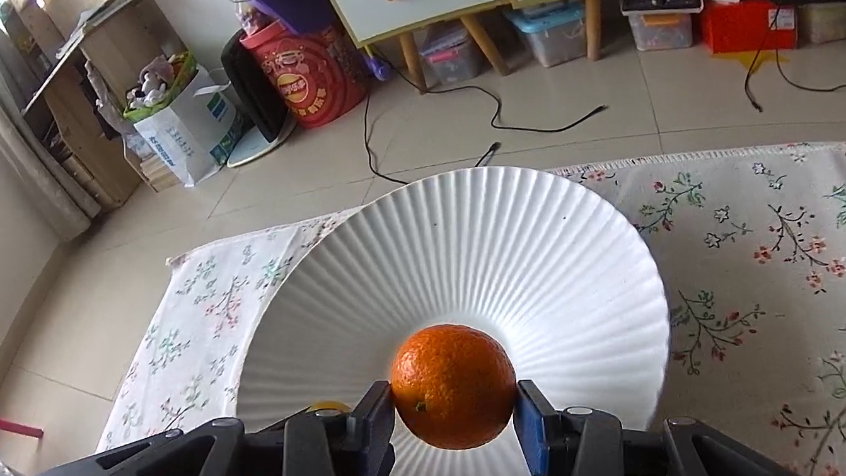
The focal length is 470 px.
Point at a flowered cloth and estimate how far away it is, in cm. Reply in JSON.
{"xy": [808, 265], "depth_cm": 18.6}
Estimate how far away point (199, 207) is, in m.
1.289
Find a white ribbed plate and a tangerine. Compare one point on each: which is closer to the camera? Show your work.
White ribbed plate: pixel (524, 256), depth ≈ 22.8 cm
Tangerine: pixel (451, 376), depth ≈ 12.4 cm
Depths: 12.4 < 22.8
Closer to the camera: tangerine
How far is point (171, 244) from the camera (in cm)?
122.5
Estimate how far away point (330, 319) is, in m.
0.251
